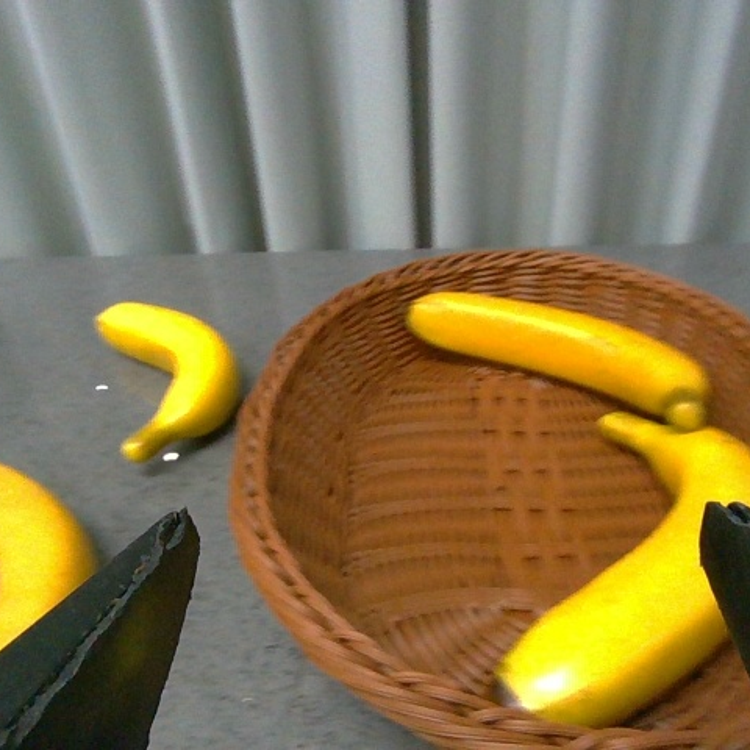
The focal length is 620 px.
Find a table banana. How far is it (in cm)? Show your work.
Location: (602, 355)
Edge pixels: (419, 298), (707, 396)
Size in the image = √((707 - 419)² + (396 - 298)²) = 304 px
True size ≈ 17.5 cm
Depth = focal length · true size / size in the image = 620 · 17.5 / 304 = 35.7 cm
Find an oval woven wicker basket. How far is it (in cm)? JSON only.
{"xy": [425, 492], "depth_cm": 30.9}
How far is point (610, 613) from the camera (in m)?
0.202
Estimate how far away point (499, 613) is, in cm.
25.0
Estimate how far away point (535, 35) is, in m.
0.545
